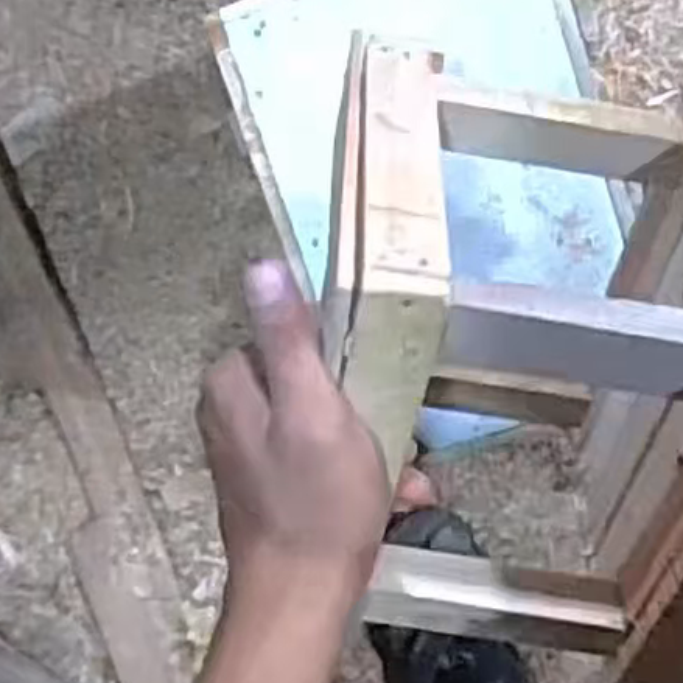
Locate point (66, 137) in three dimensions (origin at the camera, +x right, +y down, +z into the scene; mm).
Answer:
(-240, -179, 909)

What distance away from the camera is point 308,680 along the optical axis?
0.35m

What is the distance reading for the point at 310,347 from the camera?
0.35 m

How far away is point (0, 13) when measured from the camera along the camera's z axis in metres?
0.88

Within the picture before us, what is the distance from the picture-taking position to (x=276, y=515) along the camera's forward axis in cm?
35.6

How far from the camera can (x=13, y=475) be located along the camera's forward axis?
3.151 ft

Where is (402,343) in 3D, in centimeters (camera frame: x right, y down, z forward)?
(2.0, 0.0, 34.9)

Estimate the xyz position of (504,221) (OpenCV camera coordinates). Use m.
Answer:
(0.093, -0.070, 0.605)

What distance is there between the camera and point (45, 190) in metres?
0.92

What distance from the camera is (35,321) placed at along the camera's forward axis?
3.048ft

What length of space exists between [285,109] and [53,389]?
451mm

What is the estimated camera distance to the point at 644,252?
19.40 inches

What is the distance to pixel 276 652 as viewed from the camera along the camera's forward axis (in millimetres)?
348
